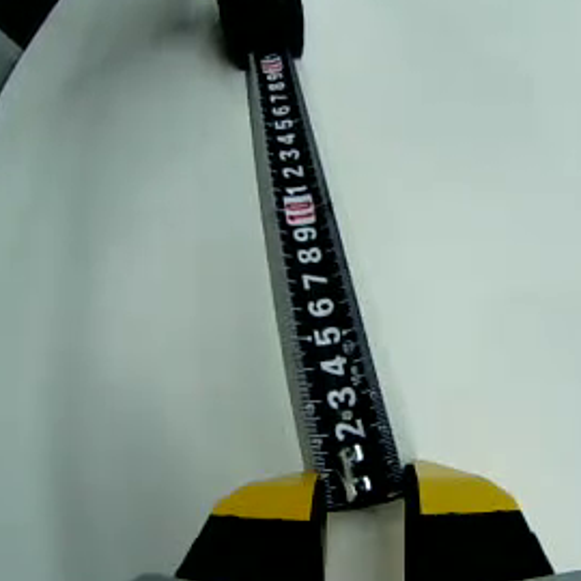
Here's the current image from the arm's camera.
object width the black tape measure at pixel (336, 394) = 25 mm.
